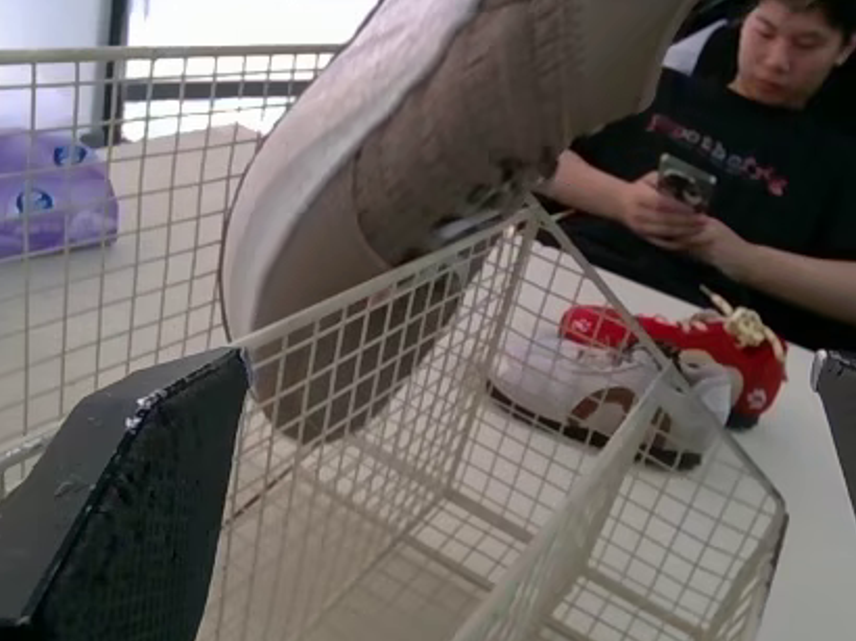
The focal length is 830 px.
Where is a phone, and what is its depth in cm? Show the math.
Position in the image: (687, 184)
Endpoints: (659, 170), (712, 195)
Size in the image = √((712 - 659)² + (195 - 170)²) = 59 px
Physical size ≈ 7.2 cm
Depth = focal length · physical size / size in the image = 830 · 7.2 / 59 = 101.3 cm
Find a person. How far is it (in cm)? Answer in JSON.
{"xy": [769, 168], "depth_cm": 119.5}
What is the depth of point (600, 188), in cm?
113.7
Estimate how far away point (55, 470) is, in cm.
6.7
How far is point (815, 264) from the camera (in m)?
1.083
